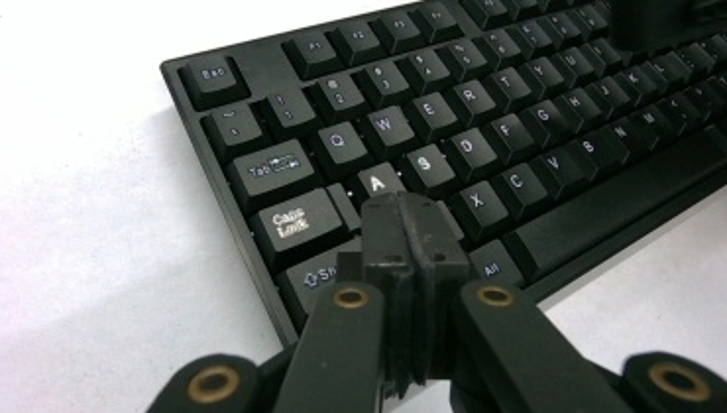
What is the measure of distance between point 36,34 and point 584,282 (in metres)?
0.23

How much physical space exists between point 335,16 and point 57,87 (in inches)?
4.61

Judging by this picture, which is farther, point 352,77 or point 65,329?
point 352,77

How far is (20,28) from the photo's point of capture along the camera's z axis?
16.2cm

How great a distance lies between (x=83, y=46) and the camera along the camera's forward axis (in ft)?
0.54

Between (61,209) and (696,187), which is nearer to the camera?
(61,209)

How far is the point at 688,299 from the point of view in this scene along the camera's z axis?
6.42 inches

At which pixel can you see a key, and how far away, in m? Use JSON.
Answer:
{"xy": [380, 179], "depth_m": 0.137}

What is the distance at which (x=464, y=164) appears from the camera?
14.7 centimetres

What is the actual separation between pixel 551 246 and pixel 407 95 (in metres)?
0.07

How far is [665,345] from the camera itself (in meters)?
0.15

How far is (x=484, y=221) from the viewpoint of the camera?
0.14m

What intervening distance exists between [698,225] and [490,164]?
0.351ft

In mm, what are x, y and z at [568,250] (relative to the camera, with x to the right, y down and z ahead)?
(68, 15, 141)

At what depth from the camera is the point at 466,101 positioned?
6.24 inches

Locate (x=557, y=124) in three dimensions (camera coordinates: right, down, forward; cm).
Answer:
(7.4, -3.1, 16.2)

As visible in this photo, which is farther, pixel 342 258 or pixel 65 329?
pixel 65 329

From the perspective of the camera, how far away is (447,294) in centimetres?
7.6
